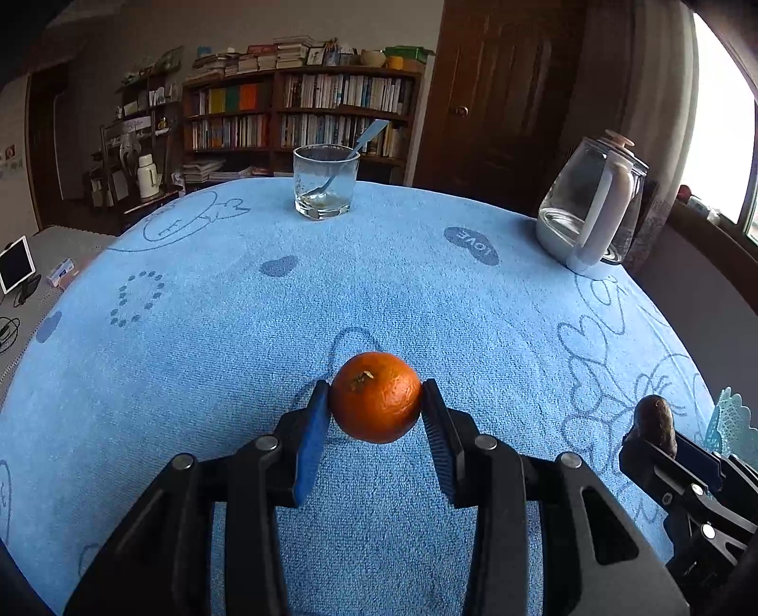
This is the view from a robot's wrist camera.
If you cut out the kettle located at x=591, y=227 and the orange located at x=374, y=392 and pasted them in a row reversing their left-to-right order, which would be leftmost, the orange located at x=374, y=392 or the kettle?
=> the kettle
If a finger tracing straight across the picture must touch the orange located at x=374, y=392 before the kettle, does it start from the right or left?
=> left
